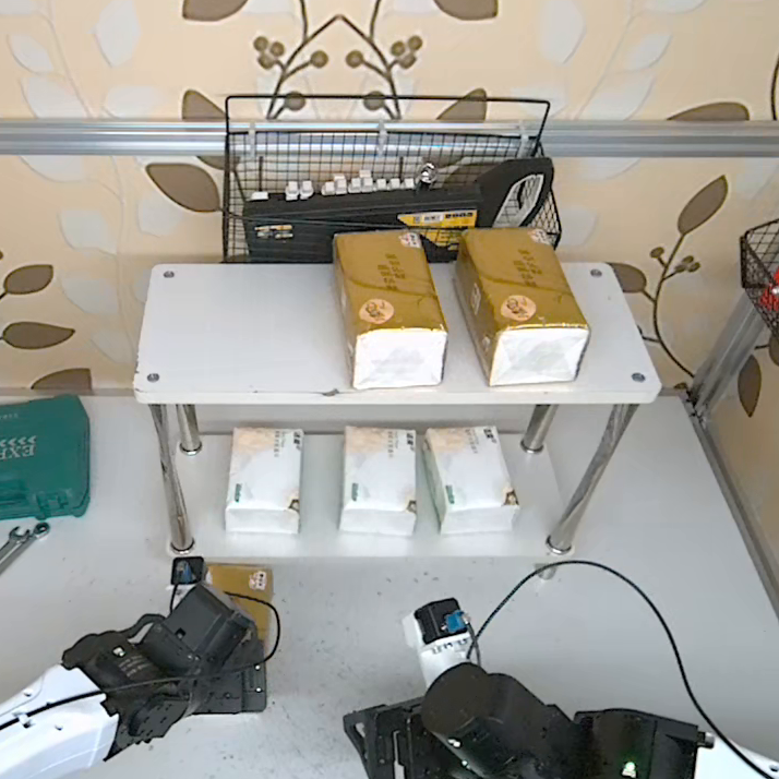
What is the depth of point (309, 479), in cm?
106.4
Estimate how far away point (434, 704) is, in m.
0.566
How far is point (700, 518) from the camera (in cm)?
108.3
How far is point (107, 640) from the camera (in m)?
0.611
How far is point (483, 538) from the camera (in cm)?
98.3
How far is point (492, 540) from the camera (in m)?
0.984
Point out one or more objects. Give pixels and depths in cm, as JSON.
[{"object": "green tool case", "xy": [25, 459], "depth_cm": 108.8}]
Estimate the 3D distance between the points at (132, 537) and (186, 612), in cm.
43.8
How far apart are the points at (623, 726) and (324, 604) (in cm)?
50.1
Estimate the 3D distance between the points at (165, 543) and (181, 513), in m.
0.080
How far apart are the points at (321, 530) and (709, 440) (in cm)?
66.8
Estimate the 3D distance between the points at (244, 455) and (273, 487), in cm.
6.3
